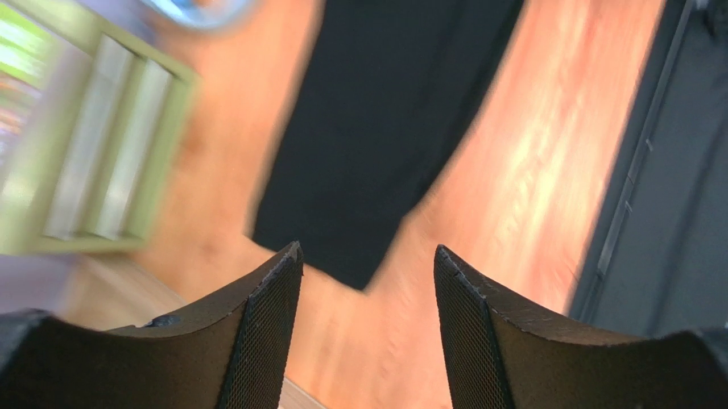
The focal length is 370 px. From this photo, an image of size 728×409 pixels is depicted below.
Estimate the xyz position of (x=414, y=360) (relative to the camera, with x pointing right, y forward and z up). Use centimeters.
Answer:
(5.6, 44.9, -18.7)

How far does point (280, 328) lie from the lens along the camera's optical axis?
0.114m

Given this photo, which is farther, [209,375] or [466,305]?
[466,305]

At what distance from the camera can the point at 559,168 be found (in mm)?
422

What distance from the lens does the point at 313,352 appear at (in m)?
0.482

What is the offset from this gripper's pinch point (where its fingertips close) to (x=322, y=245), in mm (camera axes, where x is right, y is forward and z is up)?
(-59, 325, -28)

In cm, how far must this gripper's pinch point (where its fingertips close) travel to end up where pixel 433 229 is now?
31.6

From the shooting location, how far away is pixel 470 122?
44.0cm

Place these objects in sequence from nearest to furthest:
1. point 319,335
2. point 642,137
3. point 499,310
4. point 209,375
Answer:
point 209,375
point 499,310
point 642,137
point 319,335

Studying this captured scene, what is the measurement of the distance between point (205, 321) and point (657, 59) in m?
0.516

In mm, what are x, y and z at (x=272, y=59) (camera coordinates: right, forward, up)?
(-140, 530, 214)

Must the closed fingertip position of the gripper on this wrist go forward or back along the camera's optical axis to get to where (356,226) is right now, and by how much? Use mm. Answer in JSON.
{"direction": "forward", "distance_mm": 303}

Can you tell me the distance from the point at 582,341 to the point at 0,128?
1.652 feet

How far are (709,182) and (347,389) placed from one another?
1.537 feet

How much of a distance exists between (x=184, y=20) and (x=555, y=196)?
0.548 m

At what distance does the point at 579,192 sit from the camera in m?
0.415

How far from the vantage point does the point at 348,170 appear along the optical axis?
0.467m

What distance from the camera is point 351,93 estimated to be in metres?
0.479

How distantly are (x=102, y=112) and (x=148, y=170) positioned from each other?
114 millimetres

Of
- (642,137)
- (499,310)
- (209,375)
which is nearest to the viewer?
(209,375)

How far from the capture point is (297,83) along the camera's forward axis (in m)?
0.511

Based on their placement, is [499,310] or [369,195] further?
[369,195]

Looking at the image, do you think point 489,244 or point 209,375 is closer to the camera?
point 209,375

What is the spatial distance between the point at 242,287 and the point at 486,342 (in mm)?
64

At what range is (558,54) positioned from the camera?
0.430 m

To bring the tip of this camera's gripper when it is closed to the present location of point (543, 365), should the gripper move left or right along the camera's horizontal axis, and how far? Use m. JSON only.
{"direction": "right", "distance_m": 0.028}

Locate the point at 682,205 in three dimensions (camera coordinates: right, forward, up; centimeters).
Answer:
(33.0, 38.5, 0.2)
